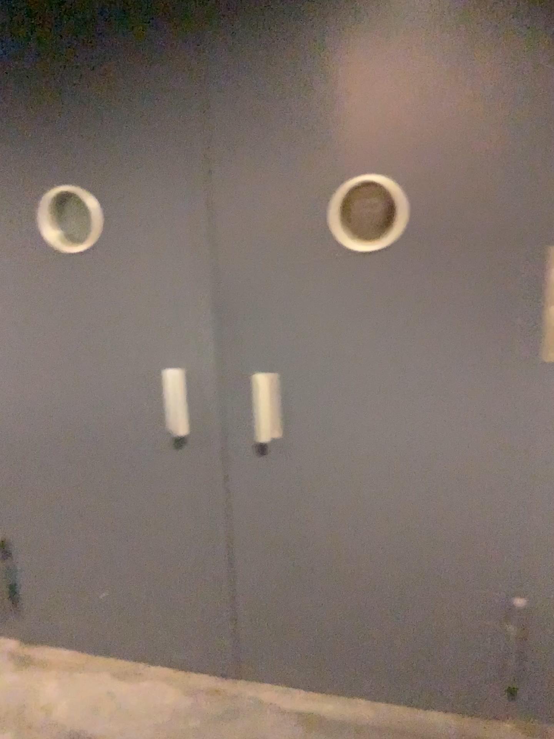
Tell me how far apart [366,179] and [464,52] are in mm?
369

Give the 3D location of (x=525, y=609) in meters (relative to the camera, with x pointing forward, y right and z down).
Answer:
(1.82, 0.73, 0.72)

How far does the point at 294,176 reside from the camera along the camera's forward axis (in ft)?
5.51

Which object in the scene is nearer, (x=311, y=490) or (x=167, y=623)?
(x=311, y=490)

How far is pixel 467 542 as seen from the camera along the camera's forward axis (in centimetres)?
182

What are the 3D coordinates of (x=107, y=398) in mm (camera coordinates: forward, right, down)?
(2012, -546, 119)

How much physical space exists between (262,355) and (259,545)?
0.64 metres

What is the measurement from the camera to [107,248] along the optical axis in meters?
1.87

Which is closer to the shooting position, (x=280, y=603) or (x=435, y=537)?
(x=435, y=537)

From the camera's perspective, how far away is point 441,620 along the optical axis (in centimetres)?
191

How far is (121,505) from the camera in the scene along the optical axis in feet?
6.90

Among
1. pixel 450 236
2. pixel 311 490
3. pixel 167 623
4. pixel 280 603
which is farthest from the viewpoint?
pixel 167 623

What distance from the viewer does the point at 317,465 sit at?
1881 mm

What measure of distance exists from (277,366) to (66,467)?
2.74 feet

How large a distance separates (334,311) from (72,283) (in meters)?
0.81

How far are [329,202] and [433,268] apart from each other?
33 cm

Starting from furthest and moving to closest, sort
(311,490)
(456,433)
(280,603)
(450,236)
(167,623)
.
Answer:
(167,623) > (280,603) > (311,490) > (456,433) > (450,236)

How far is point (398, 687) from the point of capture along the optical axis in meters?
2.01

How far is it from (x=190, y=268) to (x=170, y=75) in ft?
1.72

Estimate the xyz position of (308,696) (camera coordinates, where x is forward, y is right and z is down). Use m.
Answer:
(2.04, 0.11, 1.09)

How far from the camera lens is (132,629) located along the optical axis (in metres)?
2.23

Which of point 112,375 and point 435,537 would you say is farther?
point 112,375

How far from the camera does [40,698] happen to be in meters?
2.07
